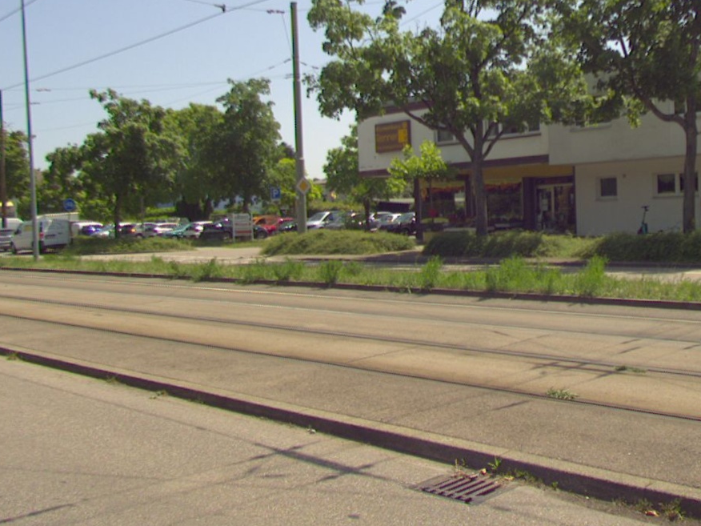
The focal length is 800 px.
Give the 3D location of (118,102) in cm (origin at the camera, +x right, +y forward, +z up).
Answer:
(-1345, 4907, 931)

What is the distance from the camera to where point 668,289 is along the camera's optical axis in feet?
38.4

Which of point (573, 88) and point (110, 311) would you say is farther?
point (573, 88)

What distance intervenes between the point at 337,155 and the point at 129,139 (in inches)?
1048

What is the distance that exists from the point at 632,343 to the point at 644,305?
2.99 m

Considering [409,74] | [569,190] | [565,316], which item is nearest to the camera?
[565,316]

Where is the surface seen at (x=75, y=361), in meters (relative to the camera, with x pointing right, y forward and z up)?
(-3.05, 9.57, -1.06)

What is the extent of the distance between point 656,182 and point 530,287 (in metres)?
20.9

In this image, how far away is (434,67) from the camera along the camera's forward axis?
1059 inches

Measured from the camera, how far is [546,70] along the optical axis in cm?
2822

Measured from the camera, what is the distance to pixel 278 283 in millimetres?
17838

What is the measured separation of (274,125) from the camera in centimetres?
4988

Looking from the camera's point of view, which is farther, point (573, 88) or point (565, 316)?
point (573, 88)

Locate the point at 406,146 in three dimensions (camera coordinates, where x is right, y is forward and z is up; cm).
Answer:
(277, 3874, 554)

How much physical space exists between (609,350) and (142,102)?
4489 cm

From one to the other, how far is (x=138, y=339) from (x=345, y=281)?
5976mm

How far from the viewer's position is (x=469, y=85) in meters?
29.1

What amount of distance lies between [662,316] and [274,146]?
41880 mm

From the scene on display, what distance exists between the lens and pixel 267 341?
33.4ft

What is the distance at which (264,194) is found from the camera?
48600 mm

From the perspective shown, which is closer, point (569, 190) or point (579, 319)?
point (579, 319)

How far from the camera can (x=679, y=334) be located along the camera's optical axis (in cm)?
889

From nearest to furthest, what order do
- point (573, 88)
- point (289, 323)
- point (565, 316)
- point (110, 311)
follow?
point (565, 316)
point (289, 323)
point (110, 311)
point (573, 88)
